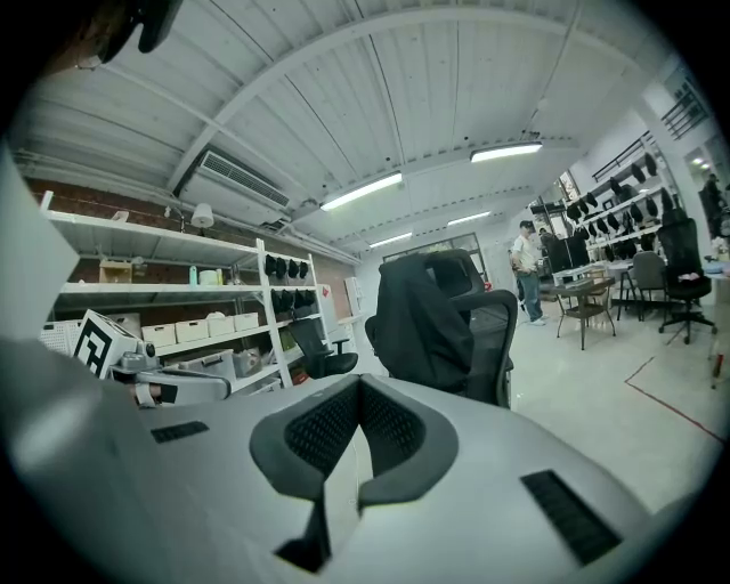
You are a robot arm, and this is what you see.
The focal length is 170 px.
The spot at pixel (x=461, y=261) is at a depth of 1.6 feet.
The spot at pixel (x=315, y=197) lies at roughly 8.3 feet from the camera.
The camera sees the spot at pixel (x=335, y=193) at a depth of 8.6 feet.
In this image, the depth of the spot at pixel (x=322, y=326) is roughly 8.7 feet.
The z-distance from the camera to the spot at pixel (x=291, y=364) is 7.1 feet.
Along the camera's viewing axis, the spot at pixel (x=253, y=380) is 4.4 feet out.
